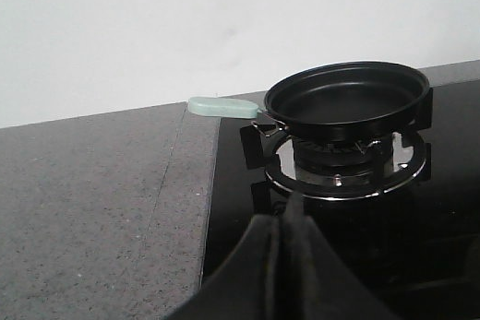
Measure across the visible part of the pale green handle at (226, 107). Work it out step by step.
Physical size ≈ 6.4 cm
Edges: (187, 105), (258, 109)
Size in pixels = √((258 − 187)² + (109 − 105)²) = 71 px
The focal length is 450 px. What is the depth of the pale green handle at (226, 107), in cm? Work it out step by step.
Distance = focal length × physical size / size in pixels = 450 × 6.4 / 71 = 40.6 cm
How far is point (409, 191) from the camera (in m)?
0.440
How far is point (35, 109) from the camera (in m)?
0.736
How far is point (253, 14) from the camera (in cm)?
70.3
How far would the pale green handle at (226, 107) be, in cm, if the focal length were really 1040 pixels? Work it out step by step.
Distance = focal length × physical size / size in pixels = 1040 × 6.4 / 71 = 93.7 cm
